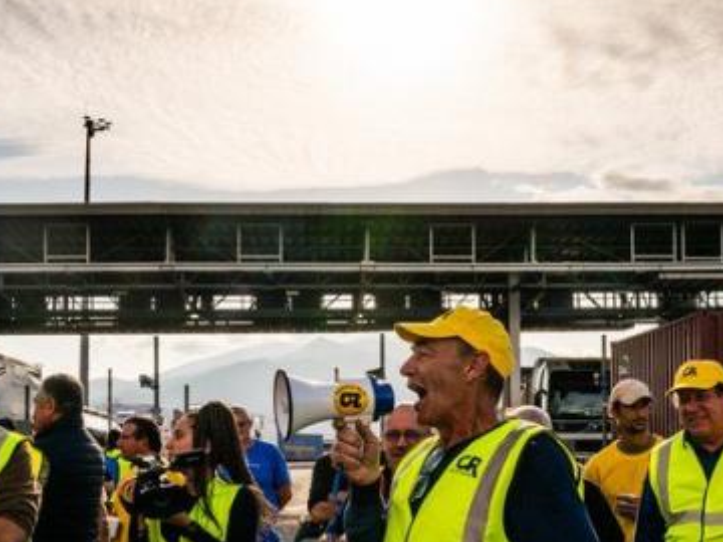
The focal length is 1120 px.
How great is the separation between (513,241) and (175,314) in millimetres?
11205

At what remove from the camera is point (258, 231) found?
34631 mm

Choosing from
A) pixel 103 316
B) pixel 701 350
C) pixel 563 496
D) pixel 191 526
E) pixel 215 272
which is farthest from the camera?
pixel 103 316

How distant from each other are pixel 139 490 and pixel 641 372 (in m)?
17.2

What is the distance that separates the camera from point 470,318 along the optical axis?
323 centimetres

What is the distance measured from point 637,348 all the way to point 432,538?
18.5m

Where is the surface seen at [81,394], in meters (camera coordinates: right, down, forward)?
(-1.44, 0.63, 5.67)

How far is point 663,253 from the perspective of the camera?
3524 cm

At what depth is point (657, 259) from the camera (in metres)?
32.7

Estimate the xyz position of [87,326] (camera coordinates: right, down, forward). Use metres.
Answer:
(-9.55, 1.92, 38.52)

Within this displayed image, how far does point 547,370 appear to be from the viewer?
24.9 meters

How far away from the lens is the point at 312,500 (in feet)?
25.8

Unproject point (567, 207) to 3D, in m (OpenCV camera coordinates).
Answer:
(5.63, -1.72, 30.96)

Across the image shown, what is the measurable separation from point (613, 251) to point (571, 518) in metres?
32.7

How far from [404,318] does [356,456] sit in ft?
113

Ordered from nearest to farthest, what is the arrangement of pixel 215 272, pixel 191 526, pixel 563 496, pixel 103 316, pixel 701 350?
pixel 563 496, pixel 191 526, pixel 701 350, pixel 215 272, pixel 103 316

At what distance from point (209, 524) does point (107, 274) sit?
28049 mm

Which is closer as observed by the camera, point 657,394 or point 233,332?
point 657,394

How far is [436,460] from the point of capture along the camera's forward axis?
3.21m

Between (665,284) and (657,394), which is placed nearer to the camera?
(657,394)

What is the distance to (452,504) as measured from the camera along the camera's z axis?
298 cm

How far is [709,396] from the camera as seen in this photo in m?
4.88

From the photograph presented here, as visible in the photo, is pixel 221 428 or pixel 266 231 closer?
pixel 221 428
